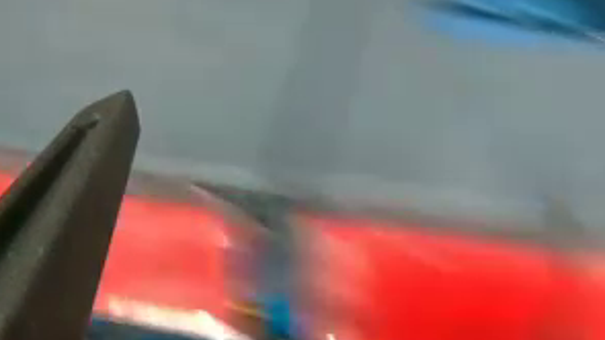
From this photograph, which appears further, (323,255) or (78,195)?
(323,255)

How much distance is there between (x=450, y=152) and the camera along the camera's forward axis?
200 mm

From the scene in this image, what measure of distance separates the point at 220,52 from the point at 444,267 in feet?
0.338

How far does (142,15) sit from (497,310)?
155mm

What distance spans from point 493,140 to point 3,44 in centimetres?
16.8

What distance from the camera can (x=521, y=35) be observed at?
0.734 feet

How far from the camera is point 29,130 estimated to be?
0.700 ft

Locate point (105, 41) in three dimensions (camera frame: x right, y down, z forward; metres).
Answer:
(-0.067, -0.044, 0.233)

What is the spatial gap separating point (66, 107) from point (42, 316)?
0.469 feet

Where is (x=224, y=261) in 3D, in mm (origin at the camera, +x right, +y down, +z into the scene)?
(-23, 27, 207)

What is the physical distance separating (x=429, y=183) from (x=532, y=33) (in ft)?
0.237

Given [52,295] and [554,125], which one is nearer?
[52,295]

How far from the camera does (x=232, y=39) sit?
23.1cm

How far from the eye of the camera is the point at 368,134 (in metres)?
0.205

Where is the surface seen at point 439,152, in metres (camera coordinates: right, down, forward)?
(0.042, -0.005, 0.201)

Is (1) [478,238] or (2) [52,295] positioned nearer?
(2) [52,295]

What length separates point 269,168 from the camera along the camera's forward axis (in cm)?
20.0

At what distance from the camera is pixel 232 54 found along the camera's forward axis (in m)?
0.227

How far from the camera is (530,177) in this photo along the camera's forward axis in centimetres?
19.4

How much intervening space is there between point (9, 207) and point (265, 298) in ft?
0.417

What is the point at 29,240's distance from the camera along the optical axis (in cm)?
8.9
